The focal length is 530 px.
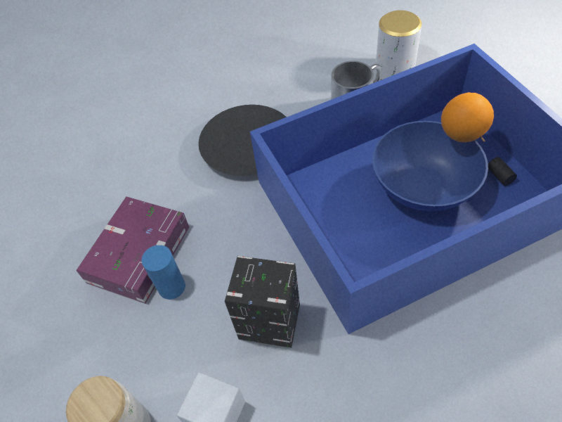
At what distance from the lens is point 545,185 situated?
2.699 feet

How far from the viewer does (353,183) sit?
861 mm

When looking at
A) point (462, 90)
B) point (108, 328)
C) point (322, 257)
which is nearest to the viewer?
point (322, 257)

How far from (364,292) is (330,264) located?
0.054m

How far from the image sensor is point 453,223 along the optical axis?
31.57 inches

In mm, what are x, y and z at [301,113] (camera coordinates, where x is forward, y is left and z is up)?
(799, -30, 147)

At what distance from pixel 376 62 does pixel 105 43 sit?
0.583 meters

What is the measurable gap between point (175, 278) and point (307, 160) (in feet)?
0.972

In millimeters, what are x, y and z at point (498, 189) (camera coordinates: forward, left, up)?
(832, -341, 34)

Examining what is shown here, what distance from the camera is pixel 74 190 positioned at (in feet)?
2.966

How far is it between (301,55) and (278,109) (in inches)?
6.25

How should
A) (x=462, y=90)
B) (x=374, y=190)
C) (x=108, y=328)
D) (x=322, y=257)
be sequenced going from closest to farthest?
(x=322, y=257) → (x=108, y=328) → (x=374, y=190) → (x=462, y=90)

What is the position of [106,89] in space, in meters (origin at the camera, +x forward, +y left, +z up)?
(1.053, 0.347, 0.241)

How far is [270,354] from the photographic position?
70.7cm

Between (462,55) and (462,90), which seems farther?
(462,90)

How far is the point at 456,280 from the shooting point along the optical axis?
0.748 m

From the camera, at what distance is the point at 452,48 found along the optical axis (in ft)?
3.422

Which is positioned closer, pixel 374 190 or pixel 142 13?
pixel 374 190

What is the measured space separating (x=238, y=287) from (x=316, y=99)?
0.476 metres

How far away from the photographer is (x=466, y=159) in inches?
32.81

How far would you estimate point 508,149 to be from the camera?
2.855 ft

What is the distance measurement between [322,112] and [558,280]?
41.2 cm
